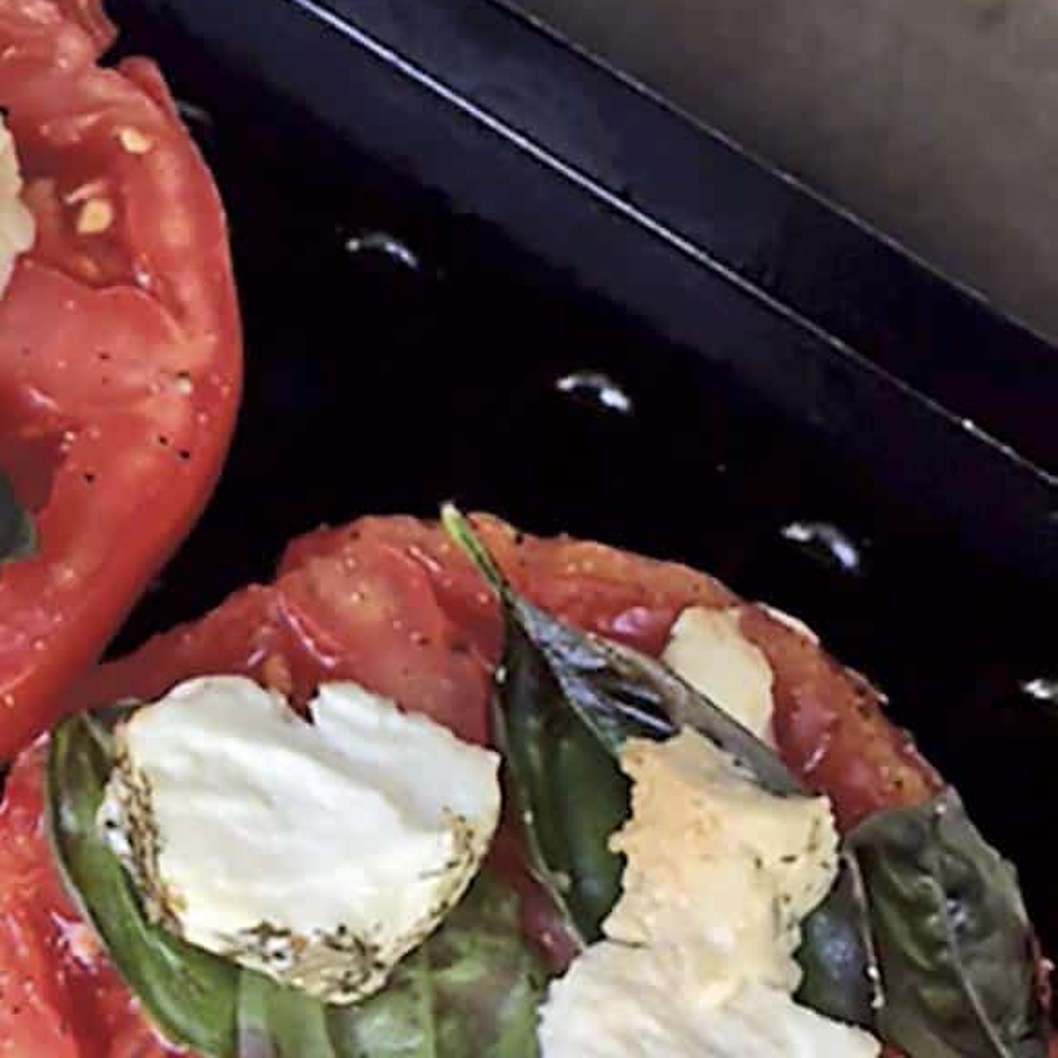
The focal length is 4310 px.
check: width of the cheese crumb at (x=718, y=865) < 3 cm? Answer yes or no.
yes

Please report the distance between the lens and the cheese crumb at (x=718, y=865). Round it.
The range from the camera to the cheese crumb at (x=718, y=865) is 35 cm.

